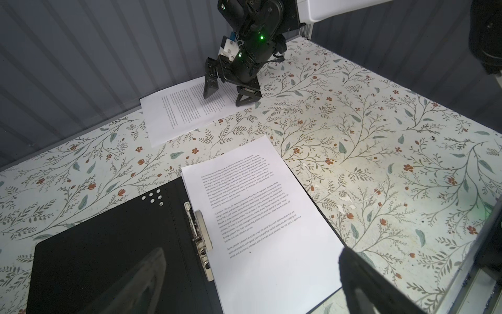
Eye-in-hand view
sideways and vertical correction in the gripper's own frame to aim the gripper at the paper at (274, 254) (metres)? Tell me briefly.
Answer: The gripper should go 0.042 metres right and 0.183 metres down.
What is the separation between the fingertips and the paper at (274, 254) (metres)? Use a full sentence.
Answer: The distance separating the paper at (274, 254) from the fingertips is 0.231 metres.
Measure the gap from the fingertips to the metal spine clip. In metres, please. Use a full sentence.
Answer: Measured from the fingertips, the metal spine clip is 0.252 metres away.
